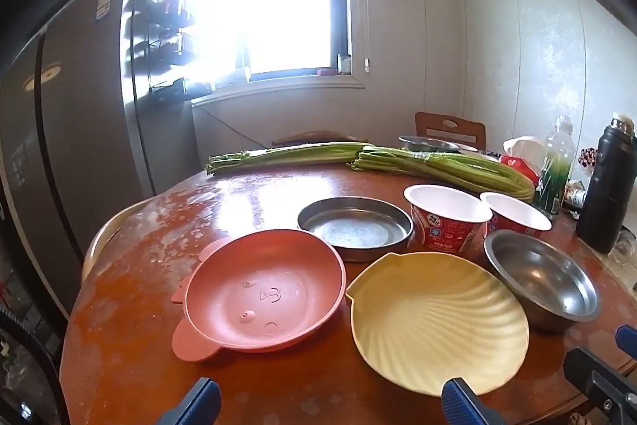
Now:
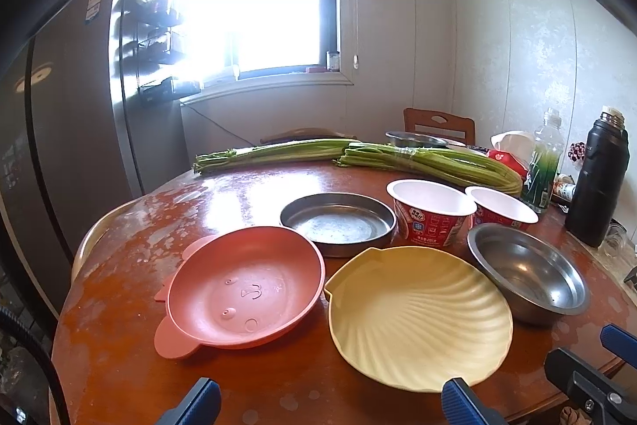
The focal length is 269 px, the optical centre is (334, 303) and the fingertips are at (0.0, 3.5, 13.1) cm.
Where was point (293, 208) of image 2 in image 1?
[310, 212]
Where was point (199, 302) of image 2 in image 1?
[217, 304]
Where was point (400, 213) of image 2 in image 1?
[417, 219]
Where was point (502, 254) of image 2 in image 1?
[517, 260]
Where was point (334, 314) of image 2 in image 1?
[356, 319]
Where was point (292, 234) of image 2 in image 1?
[311, 237]
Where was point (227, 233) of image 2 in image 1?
[244, 235]
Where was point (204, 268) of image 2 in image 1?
[221, 270]
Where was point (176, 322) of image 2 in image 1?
[194, 324]
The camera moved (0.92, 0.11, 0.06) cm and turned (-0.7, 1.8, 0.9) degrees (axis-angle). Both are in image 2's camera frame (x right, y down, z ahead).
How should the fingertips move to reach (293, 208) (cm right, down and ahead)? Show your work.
Match in image 1: (310, 212)
Lens distortion: small
Without the rotation = (310, 212) rotated by (0.7, -1.8, -0.9) degrees = (300, 208)
Shift in x = 300 - 293 = 7 px, too small to triangulate
Estimated depth ~ 32.7 cm
Right of the camera ~ -5.2 cm
Down from the camera ~ -12.0 cm
Offset = (right, down, depth) - fingertips = (-5.2, -12.0, 32.7) - (0.0, 3.5, 13.1) = (-5.2, -15.5, 19.6) cm
Between the fingers? no
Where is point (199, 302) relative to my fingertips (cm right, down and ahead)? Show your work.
Match in image 1: (217, 304)
Lens distortion: small
Without the rotation = (217, 304) rotated by (0.7, -1.8, -0.9) degrees = (207, 303)
Shift in x = 207 - 199 = 8 px, too small to triangulate
Estimated depth ~ 21.3 cm
Right of the camera ~ -11.7 cm
Down from the camera ~ -0.1 cm
Offset = (right, down, depth) - fingertips = (-11.7, -0.1, 21.3) - (0.0, 3.5, 13.1) = (-11.7, -3.6, 8.2) cm
Between the fingers? no
